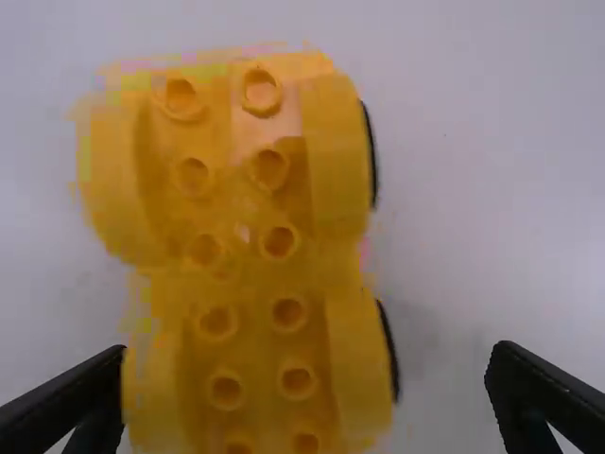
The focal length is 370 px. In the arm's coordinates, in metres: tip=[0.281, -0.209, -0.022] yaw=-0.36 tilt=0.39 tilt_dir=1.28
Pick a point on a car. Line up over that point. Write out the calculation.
Car: pixel (247, 303)
Where the gripper would land: (312, 364)
Error right in the picture ≈ -0.013 m
Error up in the picture ≈ 0.021 m
Picture right, in the arm's axes = (cos(yaw), sin(yaw)) = (cos(-0.36), sin(-0.36)) = (0.936, -0.352)
Picture up, in the arm's axes = (-sin(yaw), cos(yaw)) = (0.352, 0.936)
Move = error right × picture right + error up × picture up = -0.013 × (0.936, -0.352) + 0.021 × (0.352, 0.936) = (-0.005, 0.024) m
Goal = tip + move = (0.281, -0.209) + (-0.005, 0.024) = (0.276, -0.185) m
Length of the move = √((-0.005)² + 0.024²) = 0.025 m
Lined up already (within 0.02 m)? 0.025 ≥ 0.02, so no
